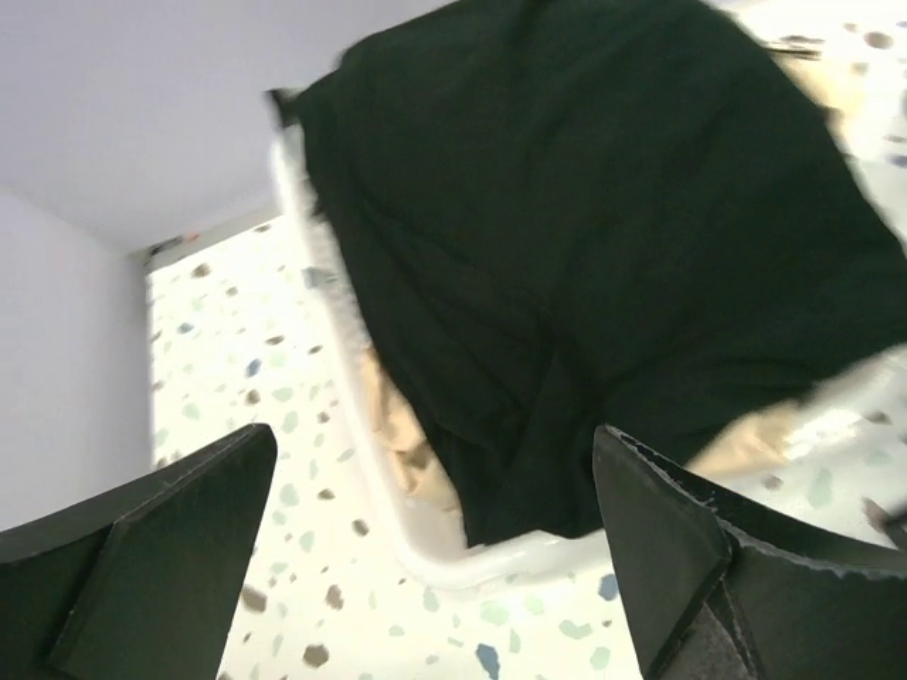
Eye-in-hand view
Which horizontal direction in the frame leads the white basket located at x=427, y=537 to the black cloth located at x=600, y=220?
right
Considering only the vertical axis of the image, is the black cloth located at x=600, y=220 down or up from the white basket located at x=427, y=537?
up
